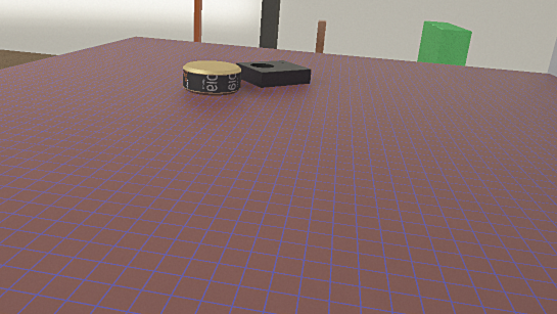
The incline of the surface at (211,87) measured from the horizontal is 89 deg.
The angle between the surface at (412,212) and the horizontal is 0 deg.
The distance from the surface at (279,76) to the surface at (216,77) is 0.13 m.
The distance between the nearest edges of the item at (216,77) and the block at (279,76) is 0.03 m.
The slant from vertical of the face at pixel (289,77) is 0 deg.
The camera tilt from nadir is 68 deg.
